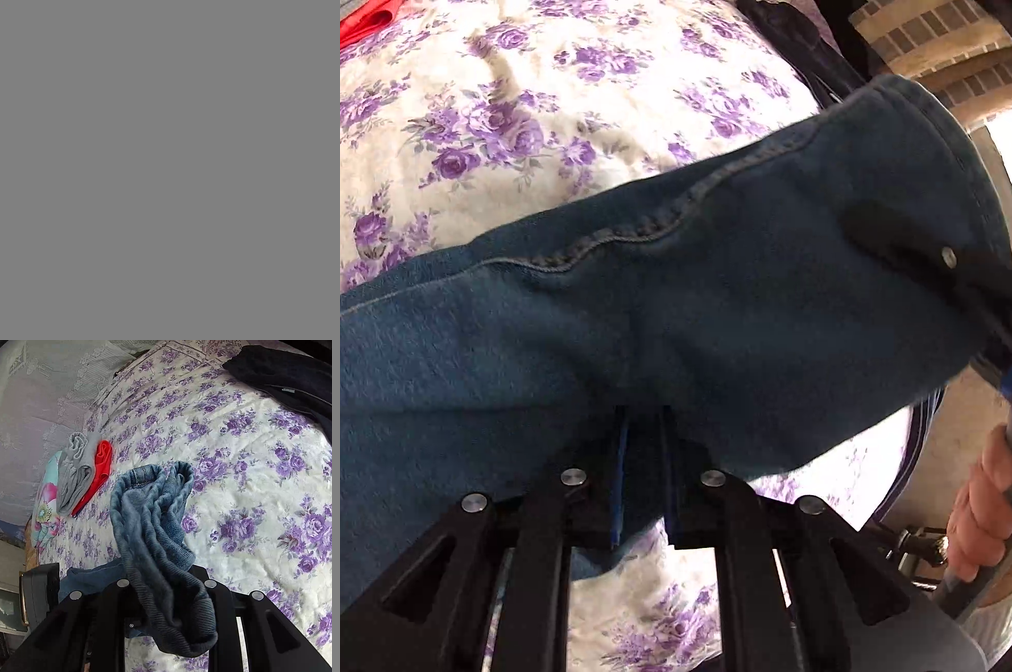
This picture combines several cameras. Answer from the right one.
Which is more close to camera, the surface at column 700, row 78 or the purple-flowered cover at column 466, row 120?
purple-flowered cover at column 466, row 120
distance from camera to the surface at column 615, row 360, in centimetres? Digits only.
10.9
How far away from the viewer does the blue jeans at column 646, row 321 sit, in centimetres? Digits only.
11.2
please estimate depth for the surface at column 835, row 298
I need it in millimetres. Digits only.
102
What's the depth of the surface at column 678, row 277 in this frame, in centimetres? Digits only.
11.0
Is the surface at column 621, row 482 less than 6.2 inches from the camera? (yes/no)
yes
